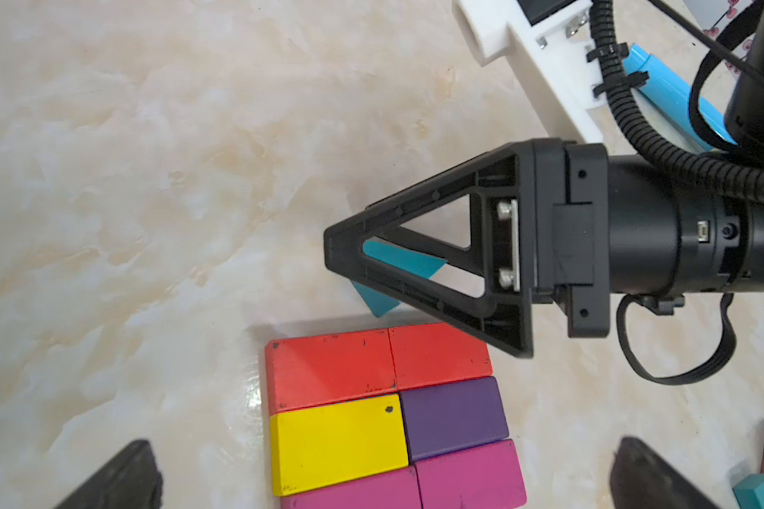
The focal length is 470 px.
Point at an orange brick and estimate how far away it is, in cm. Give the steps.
Pixel: (322, 368)
Edge pixels: (267, 377), (393, 364)
Size in the image = sqrt((393 - 267)^2 + (377 - 364)^2) = 127 px
Actual size: about 6.1 cm
Depth = focal length * actual size / size in the image = 470 * 6.1 / 127 = 22.6 cm
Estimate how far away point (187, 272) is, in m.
0.222
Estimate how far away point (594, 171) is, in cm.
15.1
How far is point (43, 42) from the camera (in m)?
0.239
